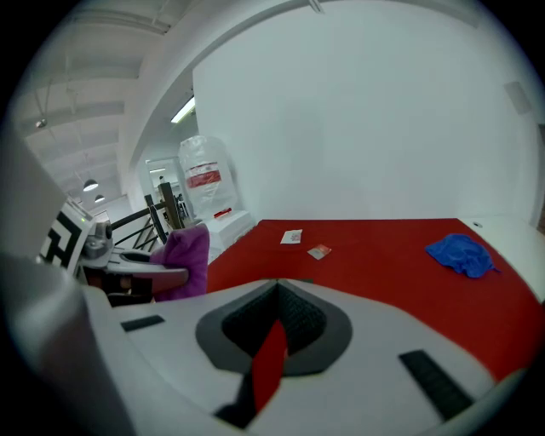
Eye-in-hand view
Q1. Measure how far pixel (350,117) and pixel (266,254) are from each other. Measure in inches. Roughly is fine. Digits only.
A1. 28

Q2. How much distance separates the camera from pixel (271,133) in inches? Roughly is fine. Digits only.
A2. 25

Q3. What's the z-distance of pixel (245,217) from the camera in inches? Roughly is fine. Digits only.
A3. 31

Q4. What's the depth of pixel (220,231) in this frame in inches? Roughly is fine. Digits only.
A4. 24

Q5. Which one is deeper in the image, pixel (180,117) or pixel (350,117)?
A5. pixel (180,117)

